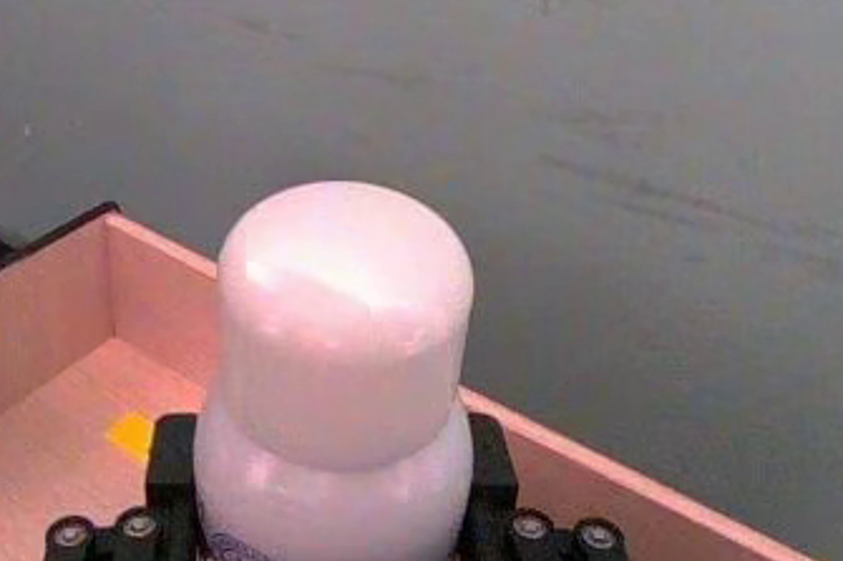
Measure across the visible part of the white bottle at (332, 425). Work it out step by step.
Physical size ≈ 3.8 cm
Edge pixels: (200, 424), (467, 427)
Apparent size = √((467 − 200)² + (427 − 424)²) = 267 px
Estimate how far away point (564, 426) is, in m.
0.380
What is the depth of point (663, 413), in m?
0.350
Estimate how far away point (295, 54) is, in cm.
38.7
